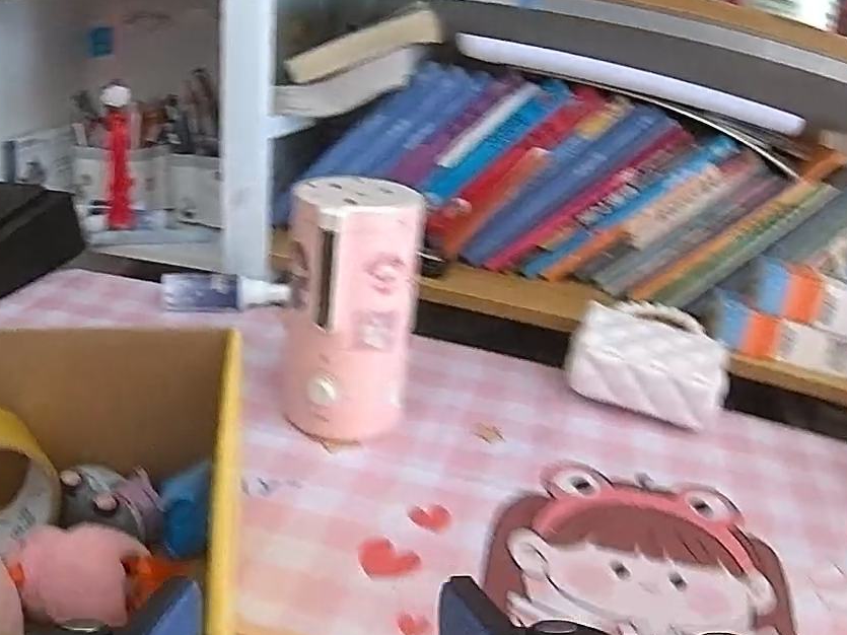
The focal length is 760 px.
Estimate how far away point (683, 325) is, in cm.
61.1
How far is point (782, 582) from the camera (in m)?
0.401
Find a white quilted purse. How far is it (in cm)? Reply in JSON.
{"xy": [647, 362], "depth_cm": 53.4}
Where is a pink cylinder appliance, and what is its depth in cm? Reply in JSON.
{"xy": [353, 306], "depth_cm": 46.4}
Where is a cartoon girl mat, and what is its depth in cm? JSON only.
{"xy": [637, 560], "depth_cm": 42.1}
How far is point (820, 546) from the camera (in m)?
0.429
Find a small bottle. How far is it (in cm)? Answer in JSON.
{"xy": [221, 291], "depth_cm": 68.0}
